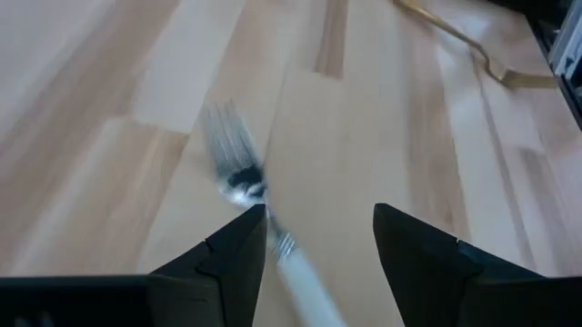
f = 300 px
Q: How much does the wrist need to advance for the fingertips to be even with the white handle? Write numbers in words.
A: twelve millimetres
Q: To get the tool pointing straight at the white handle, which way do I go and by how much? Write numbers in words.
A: left: one millimetre, down: fifty-three millimetres
